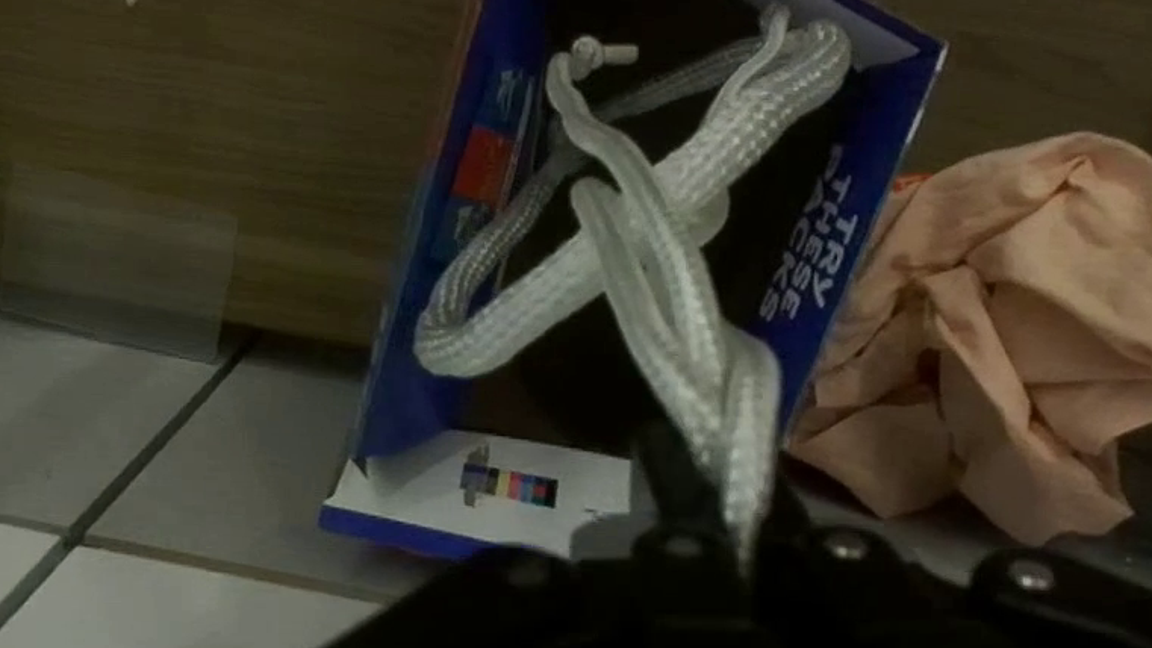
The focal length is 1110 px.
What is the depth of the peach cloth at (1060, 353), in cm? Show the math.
Physical size ~ 20.9 cm
Opposite edges: (988, 522), (1147, 155)
Size in pixels = sqrt((1147 - 988)**2 + (522 - 155)**2) = 400 px
Depth = focal length * physical size / size in pixels = 1110 * 20.9 / 400 = 58.0 cm
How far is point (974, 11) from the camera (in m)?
0.61
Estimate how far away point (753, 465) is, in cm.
15.3
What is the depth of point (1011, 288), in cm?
56.8
